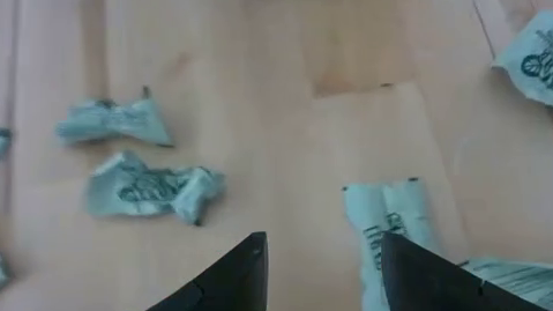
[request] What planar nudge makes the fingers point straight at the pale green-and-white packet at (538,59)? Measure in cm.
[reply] right 8, then up 5
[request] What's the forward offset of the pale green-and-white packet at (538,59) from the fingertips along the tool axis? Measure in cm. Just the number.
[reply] 5
